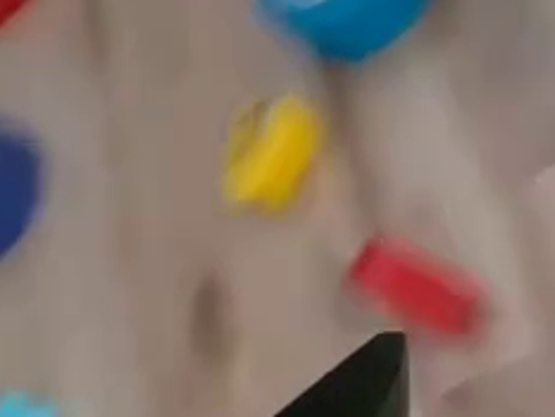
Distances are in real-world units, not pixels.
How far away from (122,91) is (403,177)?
152 mm

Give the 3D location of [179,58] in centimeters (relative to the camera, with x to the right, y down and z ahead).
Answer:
(-3.8, -6.2, 34.0)

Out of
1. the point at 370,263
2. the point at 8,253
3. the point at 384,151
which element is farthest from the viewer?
the point at 8,253

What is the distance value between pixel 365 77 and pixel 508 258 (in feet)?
0.296

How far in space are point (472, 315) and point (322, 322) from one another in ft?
0.183

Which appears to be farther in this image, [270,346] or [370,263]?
[270,346]

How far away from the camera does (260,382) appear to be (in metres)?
0.264

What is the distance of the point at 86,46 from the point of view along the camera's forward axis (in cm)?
38.1

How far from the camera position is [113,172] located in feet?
1.124

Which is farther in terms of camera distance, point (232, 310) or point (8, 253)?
point (8, 253)

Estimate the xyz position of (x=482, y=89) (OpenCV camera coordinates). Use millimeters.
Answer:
(67, -39, 246)

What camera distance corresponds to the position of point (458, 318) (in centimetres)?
21.2

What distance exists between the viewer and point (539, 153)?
0.226 meters

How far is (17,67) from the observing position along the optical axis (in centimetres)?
40.8

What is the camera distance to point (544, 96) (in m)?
0.231

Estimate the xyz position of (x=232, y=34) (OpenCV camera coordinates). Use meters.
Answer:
(-0.016, -0.070, 0.326)

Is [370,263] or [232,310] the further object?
[232,310]

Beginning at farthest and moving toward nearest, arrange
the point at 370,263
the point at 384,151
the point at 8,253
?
the point at 8,253, the point at 384,151, the point at 370,263

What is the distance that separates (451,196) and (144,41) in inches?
6.86

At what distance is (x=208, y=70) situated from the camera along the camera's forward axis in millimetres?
327

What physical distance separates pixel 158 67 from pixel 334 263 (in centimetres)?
13.4

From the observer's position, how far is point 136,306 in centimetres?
31.0
